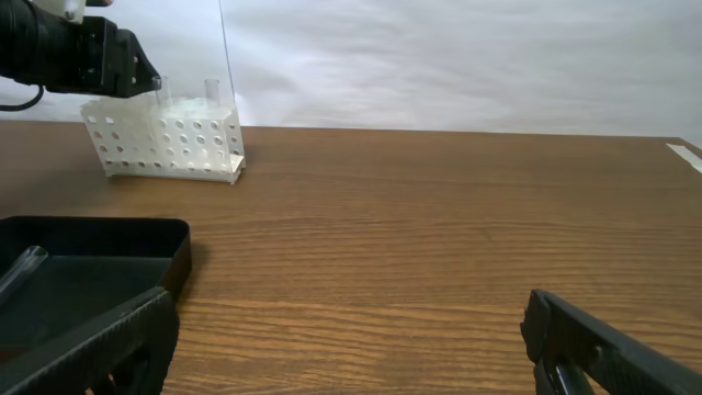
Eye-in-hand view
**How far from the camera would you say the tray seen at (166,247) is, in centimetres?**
approximately 34.0 centimetres

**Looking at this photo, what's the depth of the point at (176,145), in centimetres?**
approximately 44.9 centimetres

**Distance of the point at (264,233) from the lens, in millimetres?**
approximately 388 millimetres

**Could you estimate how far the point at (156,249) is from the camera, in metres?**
approximately 0.342 metres

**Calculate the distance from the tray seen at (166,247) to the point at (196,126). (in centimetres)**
approximately 16.3 centimetres

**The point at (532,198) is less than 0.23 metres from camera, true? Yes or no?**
no

